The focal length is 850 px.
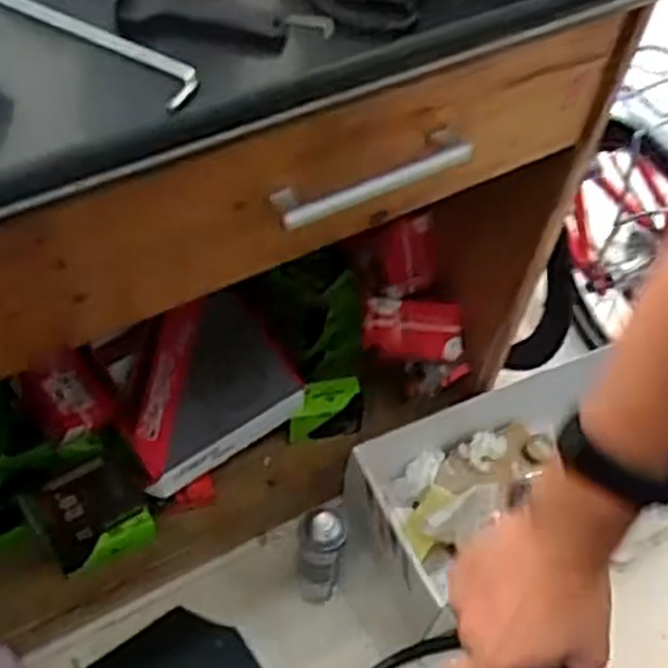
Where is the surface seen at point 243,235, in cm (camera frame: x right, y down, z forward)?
(-7.6, -8.1, 72.2)

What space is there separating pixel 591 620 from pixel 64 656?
958mm

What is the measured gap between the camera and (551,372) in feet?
4.377

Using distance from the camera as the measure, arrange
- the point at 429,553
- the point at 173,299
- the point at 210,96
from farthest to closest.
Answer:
the point at 429,553
the point at 173,299
the point at 210,96

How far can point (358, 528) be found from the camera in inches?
51.95

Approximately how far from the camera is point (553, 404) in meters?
1.382

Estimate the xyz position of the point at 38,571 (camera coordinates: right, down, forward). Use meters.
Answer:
(-0.402, 0.324, 1.131)

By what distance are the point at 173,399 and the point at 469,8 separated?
2.279 ft

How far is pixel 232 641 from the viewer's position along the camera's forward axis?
1.248 metres

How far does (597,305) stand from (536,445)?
26.8cm

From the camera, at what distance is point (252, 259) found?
74.6 cm

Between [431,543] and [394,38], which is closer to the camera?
[394,38]

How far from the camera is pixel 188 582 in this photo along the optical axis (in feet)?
4.110

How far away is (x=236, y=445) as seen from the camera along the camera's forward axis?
116.8 cm

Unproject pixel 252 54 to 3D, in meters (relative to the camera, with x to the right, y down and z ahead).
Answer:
(-0.056, -0.192, 0.607)

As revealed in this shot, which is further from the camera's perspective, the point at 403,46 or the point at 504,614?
the point at 403,46

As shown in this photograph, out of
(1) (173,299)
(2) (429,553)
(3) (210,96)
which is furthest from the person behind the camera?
(2) (429,553)

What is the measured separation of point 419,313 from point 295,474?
12.26 inches

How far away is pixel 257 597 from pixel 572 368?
0.613 metres

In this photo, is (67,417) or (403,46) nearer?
(403,46)

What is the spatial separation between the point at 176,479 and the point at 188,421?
8.6cm

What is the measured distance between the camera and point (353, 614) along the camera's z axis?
1.276 m

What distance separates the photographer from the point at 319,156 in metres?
0.709
